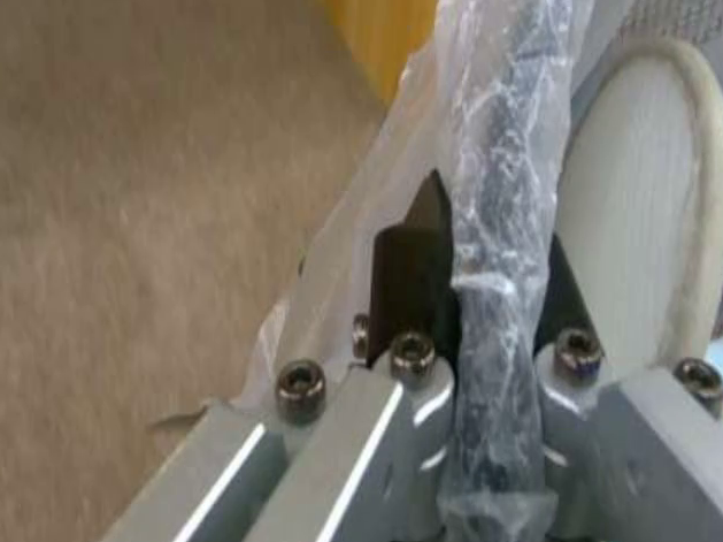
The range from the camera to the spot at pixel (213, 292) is 20.6 inches.
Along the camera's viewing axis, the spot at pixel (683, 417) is 3.0 inches out.
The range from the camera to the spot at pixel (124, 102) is 24.7 inches.
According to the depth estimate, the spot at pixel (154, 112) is 24.6 inches from the camera.
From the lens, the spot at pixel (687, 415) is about 3.0 inches away.
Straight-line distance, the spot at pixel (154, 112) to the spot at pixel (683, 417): 24.8 inches.
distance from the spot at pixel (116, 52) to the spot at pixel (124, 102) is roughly 2.7 inches
